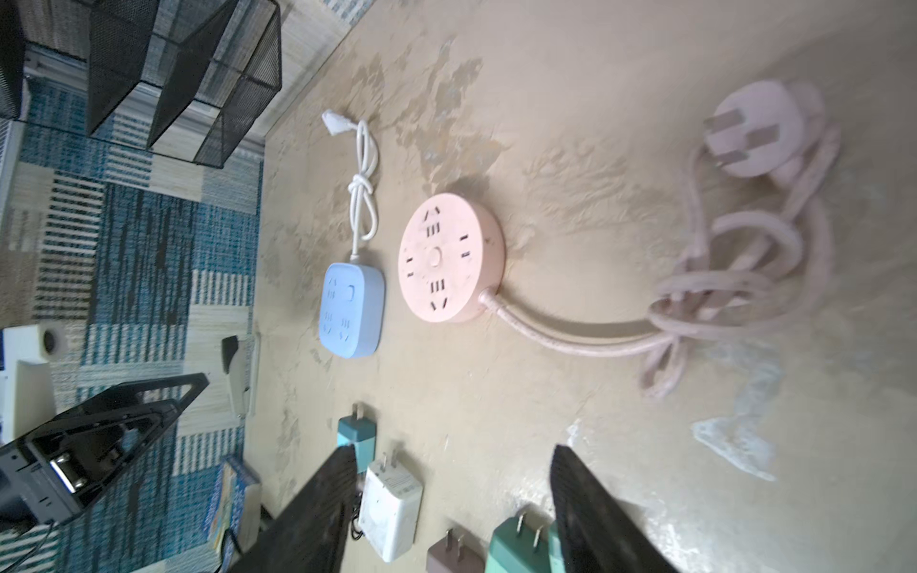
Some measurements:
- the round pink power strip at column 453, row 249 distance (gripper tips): 17.8 centimeters.
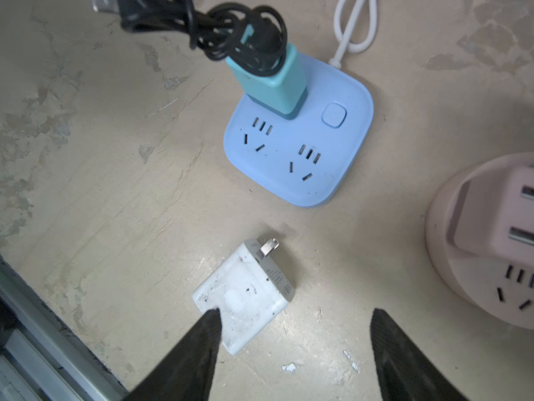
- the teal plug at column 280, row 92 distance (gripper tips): 11.7 centimeters.
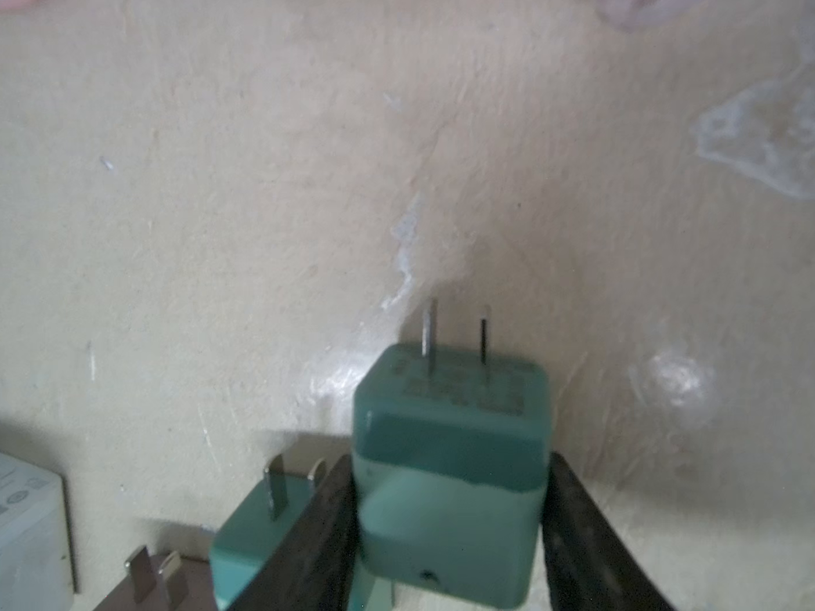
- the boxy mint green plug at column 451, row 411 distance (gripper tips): 2.8 centimeters.
